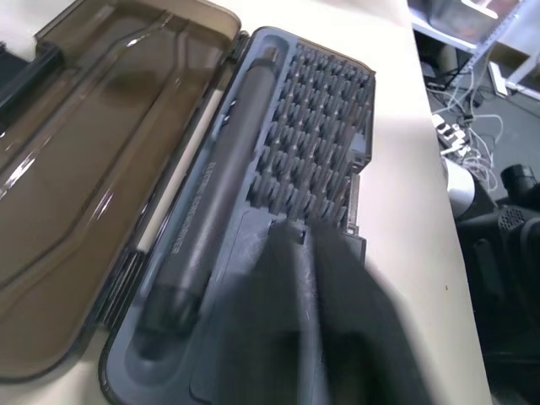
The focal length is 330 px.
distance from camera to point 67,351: 4 inches
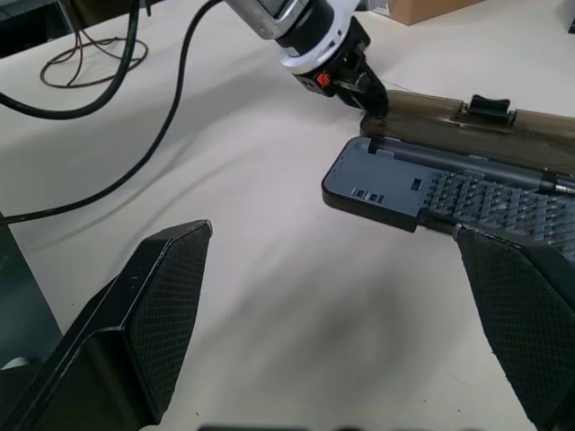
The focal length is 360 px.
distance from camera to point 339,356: 8 inches
